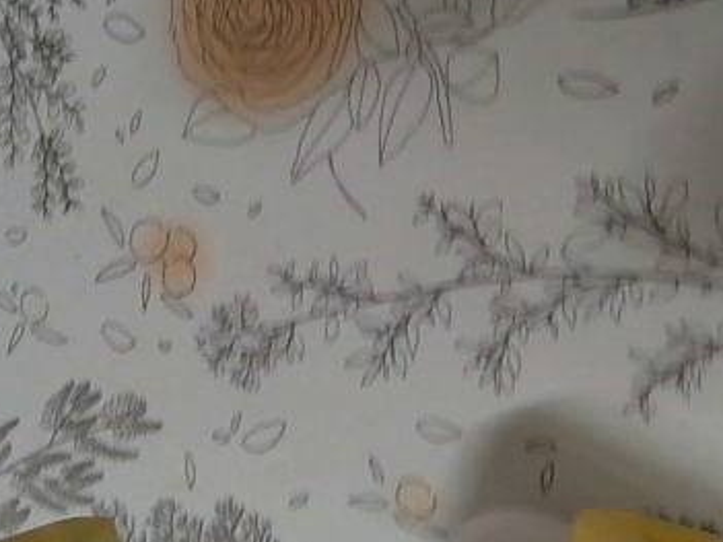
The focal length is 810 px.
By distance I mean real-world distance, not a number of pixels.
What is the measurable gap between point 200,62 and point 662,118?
0.270ft

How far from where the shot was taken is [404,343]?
143 millimetres

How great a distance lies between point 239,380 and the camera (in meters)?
0.158

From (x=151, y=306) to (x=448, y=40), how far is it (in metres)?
0.080

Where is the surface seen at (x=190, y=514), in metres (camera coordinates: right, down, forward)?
(-0.036, 0.051, 0.169)

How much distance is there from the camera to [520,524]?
0.133 meters

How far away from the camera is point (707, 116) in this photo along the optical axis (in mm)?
117

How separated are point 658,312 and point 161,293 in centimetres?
9.4

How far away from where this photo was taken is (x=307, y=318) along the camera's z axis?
15.0 centimetres

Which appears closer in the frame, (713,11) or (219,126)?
(713,11)

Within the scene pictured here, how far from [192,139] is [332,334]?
46 millimetres

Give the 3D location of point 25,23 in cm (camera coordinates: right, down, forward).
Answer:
(-7.1, -5.2, 16.5)

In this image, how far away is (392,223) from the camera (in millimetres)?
140

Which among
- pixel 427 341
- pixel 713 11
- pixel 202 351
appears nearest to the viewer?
pixel 713 11

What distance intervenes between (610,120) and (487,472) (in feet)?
0.205

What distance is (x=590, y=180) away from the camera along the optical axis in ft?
0.411

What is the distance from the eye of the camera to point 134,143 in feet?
0.521

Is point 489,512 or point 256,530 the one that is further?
point 256,530

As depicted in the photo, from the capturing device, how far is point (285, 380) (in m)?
0.154

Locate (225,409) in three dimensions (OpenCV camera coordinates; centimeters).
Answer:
(-2.7, 2.7, 16.1)

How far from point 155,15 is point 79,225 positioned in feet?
0.155

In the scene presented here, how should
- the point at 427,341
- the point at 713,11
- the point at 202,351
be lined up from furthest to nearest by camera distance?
the point at 202,351
the point at 427,341
the point at 713,11

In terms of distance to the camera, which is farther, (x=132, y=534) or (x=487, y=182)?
(x=132, y=534)
